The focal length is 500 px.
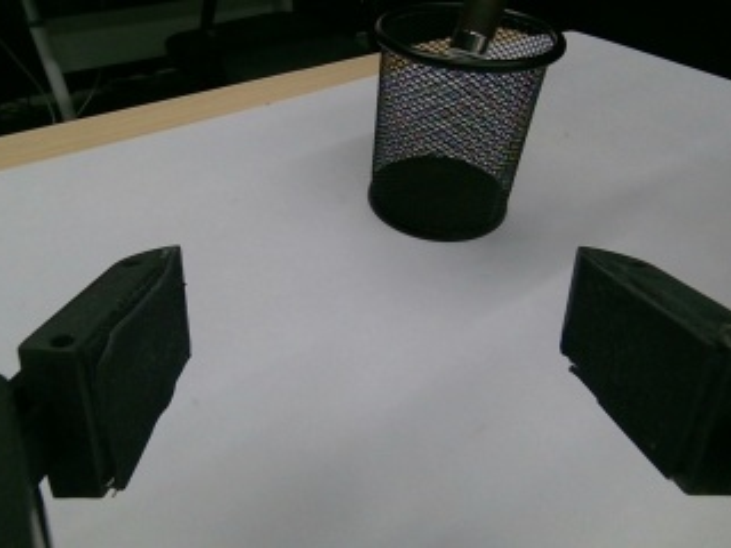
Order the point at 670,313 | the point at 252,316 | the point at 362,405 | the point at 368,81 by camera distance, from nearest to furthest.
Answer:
the point at 670,313 → the point at 362,405 → the point at 252,316 → the point at 368,81

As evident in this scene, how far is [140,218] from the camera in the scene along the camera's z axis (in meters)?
0.277

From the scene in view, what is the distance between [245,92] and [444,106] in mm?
289

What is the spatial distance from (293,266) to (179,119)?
232mm

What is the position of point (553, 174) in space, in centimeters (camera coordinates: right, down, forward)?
(12.5, -6.6, 33.5)

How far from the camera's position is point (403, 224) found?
11.00 inches

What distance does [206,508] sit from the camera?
163 millimetres

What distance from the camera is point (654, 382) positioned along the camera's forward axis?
7.9 cm

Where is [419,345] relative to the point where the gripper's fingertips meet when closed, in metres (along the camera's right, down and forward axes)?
(0.019, 0.024, 0.107)

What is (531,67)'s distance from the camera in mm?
215

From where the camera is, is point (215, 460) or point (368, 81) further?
point (368, 81)

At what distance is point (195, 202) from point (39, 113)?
167.9 cm

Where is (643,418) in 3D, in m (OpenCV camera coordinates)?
(0.045, 0.024, 0.082)

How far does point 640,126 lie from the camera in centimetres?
39.5

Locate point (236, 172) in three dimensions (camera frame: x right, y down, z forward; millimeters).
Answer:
(-84, -66, 317)

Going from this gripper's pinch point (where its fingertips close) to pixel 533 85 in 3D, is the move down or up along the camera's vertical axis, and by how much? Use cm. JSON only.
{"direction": "up", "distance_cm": 9.3}

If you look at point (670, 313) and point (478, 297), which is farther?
point (478, 297)

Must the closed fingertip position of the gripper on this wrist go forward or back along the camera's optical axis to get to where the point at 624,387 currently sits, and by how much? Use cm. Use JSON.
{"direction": "back", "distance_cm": 2.7}

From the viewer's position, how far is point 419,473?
0.583 ft

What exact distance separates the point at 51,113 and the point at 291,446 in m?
1.778

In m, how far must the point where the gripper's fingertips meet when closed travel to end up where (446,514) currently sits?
0.094

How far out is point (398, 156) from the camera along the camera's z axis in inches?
10.11

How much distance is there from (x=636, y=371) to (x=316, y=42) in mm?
1151

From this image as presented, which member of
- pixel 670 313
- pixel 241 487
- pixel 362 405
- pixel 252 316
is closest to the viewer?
pixel 670 313

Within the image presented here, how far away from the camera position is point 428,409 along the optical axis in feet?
0.649

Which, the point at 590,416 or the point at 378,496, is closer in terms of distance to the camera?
the point at 378,496

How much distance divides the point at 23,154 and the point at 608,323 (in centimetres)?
41.3
